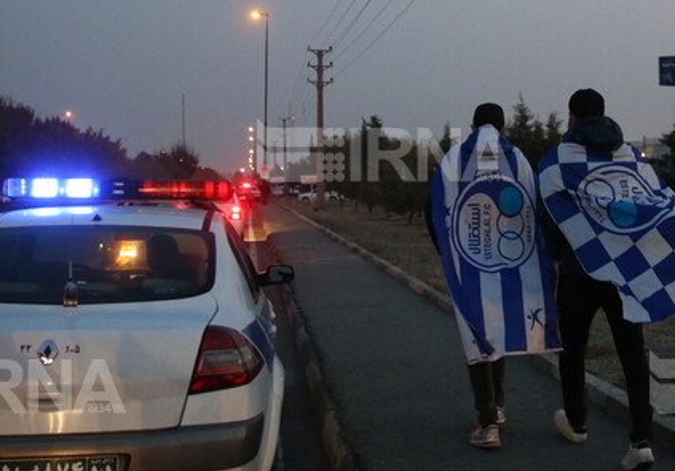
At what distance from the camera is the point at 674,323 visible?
10411 mm

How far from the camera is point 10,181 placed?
699 cm

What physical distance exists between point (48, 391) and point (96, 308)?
43cm

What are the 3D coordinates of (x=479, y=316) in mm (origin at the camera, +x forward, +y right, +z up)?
(6011, 808, -463)

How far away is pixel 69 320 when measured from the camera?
4.63m

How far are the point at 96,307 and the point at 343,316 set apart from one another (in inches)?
298

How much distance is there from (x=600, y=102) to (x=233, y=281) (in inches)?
88.7

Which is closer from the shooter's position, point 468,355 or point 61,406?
point 61,406

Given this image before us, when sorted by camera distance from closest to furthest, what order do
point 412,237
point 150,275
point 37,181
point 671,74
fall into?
point 150,275 < point 37,181 < point 671,74 < point 412,237

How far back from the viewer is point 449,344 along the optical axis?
9.79m

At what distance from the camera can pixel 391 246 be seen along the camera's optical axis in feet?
78.3

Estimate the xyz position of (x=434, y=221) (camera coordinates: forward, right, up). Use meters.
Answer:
(6.22, 0.57, 0.08)

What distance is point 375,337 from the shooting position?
10.5 metres

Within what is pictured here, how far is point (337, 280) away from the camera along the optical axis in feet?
54.9

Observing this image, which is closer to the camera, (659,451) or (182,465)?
(182,465)

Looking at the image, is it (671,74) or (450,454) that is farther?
(671,74)

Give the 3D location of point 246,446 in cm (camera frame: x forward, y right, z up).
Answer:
(466, -36, -87)

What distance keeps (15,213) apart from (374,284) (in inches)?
398

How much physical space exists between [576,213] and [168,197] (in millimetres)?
2563

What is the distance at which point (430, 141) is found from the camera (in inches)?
1606

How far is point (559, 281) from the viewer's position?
5.78 m

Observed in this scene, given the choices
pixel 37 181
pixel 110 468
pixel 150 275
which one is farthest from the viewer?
pixel 37 181

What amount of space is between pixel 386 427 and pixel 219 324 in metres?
2.26
